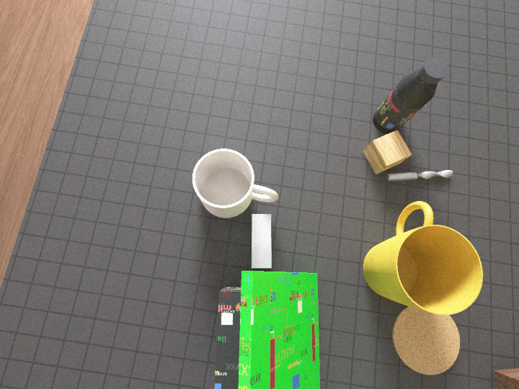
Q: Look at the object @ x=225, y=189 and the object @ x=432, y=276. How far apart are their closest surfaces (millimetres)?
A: 150 millimetres
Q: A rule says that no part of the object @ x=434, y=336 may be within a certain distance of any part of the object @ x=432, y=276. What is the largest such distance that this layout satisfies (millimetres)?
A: 15 millimetres
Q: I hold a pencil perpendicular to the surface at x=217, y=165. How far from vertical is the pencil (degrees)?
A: 90 degrees
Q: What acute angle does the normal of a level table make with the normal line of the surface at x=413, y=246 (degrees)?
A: 85 degrees
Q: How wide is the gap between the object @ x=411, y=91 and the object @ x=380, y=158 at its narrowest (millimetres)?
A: 13 millimetres
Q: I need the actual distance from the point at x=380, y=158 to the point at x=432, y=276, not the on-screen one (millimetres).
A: 179 millimetres
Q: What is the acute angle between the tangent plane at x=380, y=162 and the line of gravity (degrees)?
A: 1 degree
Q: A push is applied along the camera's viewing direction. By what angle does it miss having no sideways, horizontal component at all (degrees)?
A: 14 degrees
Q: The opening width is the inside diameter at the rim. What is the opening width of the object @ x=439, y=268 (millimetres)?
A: 94 millimetres
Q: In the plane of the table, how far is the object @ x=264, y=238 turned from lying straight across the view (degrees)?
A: 90 degrees
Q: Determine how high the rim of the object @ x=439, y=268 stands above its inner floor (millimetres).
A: 126 millimetres
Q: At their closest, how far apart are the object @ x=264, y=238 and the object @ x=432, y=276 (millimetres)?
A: 134 millimetres
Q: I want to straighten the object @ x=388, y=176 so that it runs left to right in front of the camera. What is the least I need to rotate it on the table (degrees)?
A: 4 degrees
